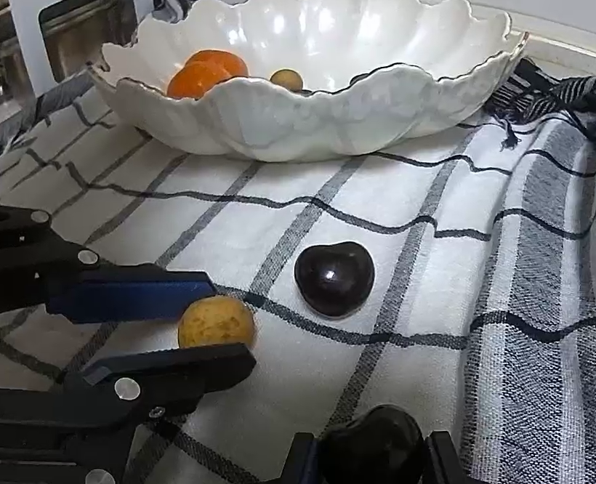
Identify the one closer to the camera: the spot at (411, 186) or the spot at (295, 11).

the spot at (411, 186)

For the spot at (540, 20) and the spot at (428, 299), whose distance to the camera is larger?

the spot at (540, 20)

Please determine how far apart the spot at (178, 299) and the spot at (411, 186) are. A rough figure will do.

13 centimeters

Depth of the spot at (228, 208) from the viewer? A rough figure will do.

22 centimeters

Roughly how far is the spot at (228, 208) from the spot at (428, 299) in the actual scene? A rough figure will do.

11 centimeters

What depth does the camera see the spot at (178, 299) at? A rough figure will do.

15 centimeters

